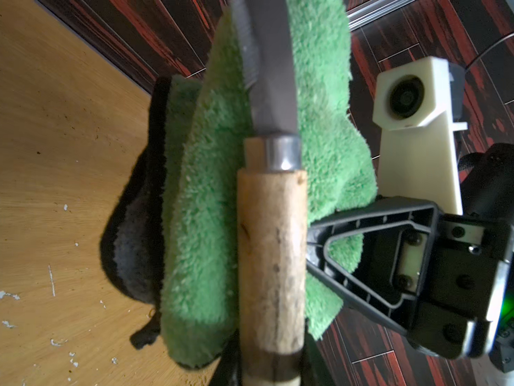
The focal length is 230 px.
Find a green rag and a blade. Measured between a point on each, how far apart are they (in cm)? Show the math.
Green rag: pixel (208, 122), depth ≈ 7.1 cm
Blade: pixel (260, 16), depth ≈ 6.3 cm
Difference in the image plane ≈ 2.9 cm
Depth difference = 7.1 − 6.3 = 0.8 cm
Distance = √(difference in the image plane² + depth difference²) = √(2.9² + 0.8²) = 3.0 cm
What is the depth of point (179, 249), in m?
0.074
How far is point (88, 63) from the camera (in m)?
0.416
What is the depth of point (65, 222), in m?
0.281
